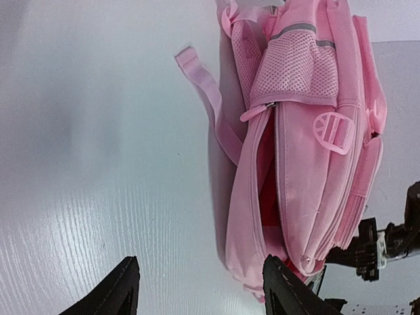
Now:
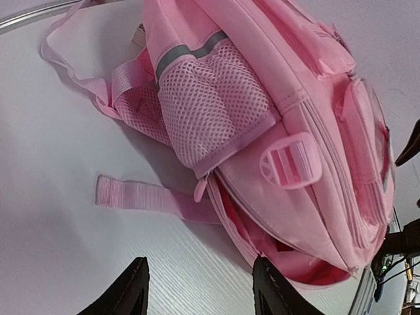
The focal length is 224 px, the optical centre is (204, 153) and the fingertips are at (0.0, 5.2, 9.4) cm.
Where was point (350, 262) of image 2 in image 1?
[311, 247]
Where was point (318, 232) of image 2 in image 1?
[315, 197]
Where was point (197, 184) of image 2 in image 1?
[253, 108]
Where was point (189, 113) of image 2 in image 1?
[293, 61]
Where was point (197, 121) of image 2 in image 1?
[293, 68]
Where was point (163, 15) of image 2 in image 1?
[312, 6]
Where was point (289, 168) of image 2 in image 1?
[334, 132]
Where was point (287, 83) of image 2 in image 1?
[355, 92]
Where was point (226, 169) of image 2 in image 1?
[287, 108]
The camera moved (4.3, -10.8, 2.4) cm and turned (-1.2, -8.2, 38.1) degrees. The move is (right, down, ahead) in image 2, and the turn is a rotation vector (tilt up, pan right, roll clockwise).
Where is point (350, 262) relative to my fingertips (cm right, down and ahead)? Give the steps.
Same point in image 1: (311, 247)
Lens distortion: too large to triangulate
Estimated depth ≈ 16.2 cm
Right of the camera ≈ 13.7 cm
Down from the camera ≈ 10.2 cm
Offset = (right, down, depth) - fingertips = (13.7, 10.2, 16.2) - (0.0, 5.2, 9.4) = (13.7, 5.0, 6.8) cm
Would closing now pinch that exact spot? no
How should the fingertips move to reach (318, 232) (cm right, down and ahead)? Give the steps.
Same point in image 1: (315, 197)
Lens distortion: too large to triangulate
Estimated depth ≈ 15.1 cm
Right of the camera ≈ 8.9 cm
Down from the camera ≈ 6.2 cm
Offset = (right, down, depth) - fingertips = (8.9, 6.2, 15.1) - (0.0, 5.2, 9.4) = (8.9, 1.0, 5.7) cm
Would closing now pinch that exact spot? no
